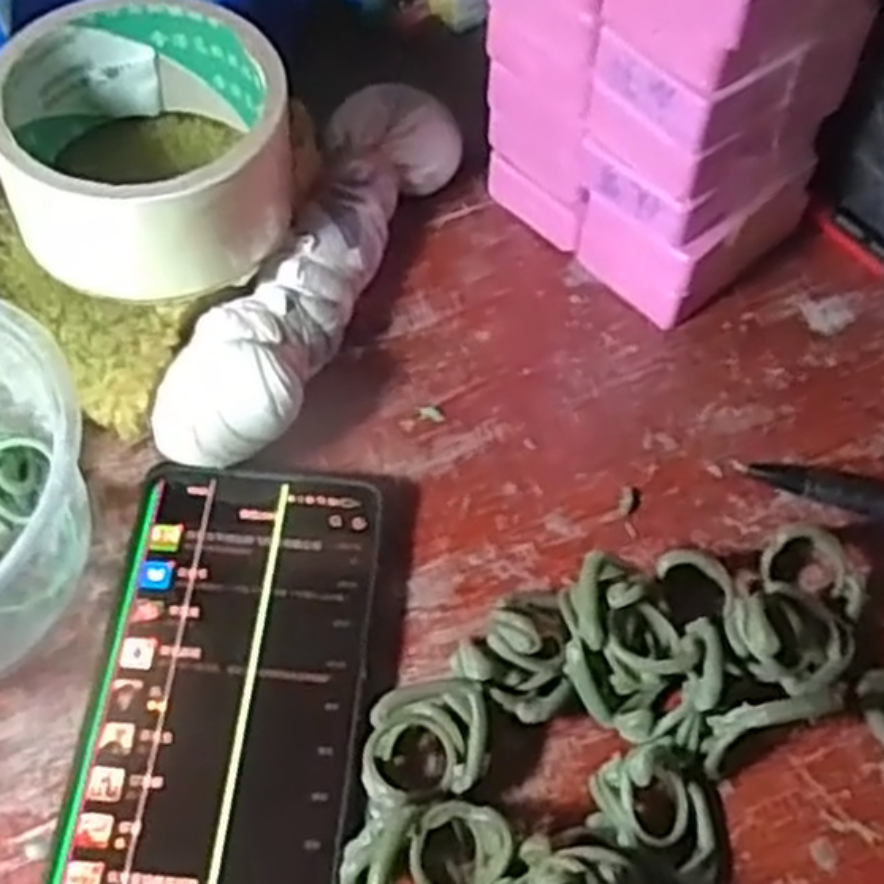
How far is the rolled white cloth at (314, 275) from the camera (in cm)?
36.5
